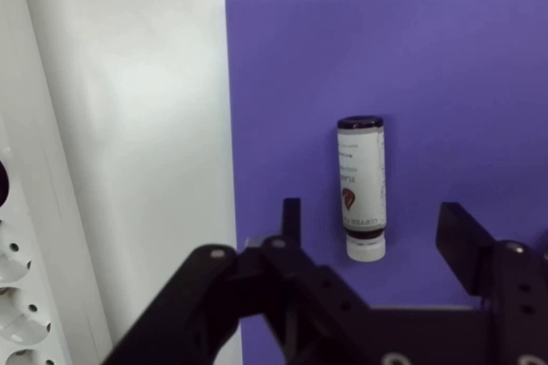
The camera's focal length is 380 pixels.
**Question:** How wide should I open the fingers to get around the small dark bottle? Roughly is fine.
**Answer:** 1 inch

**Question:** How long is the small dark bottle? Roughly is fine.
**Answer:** 3 inches

